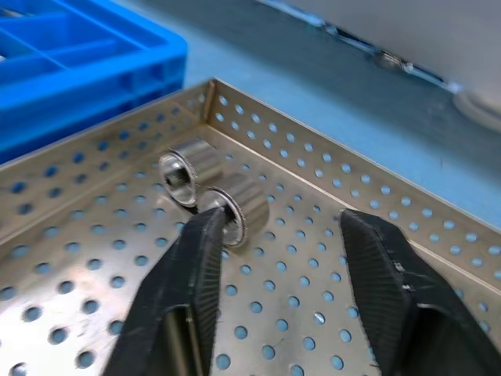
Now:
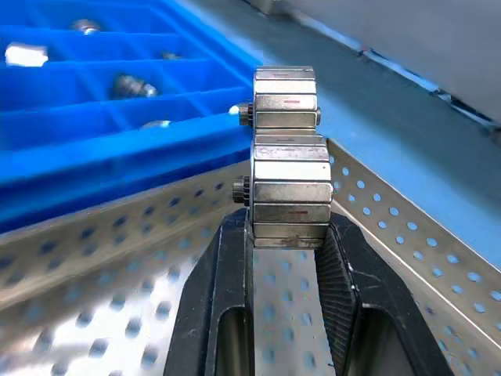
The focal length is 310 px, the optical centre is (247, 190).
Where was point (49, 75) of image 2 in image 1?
out of view
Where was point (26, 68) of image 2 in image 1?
out of view
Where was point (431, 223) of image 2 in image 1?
[324, 140]
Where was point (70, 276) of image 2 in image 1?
out of view
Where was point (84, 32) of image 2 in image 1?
out of view
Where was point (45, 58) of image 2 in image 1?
out of view
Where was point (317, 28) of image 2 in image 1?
out of view
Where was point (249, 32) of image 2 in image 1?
out of view
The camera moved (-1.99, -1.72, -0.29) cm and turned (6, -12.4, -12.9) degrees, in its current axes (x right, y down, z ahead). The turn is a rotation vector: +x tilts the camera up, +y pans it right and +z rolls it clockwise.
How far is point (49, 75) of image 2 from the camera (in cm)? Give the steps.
In image 1: out of view, so can't triangulate
Estimated depth ≈ 19.5 cm
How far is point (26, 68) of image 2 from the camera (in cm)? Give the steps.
In image 1: out of view, so can't triangulate
Estimated depth ≈ 18.6 cm
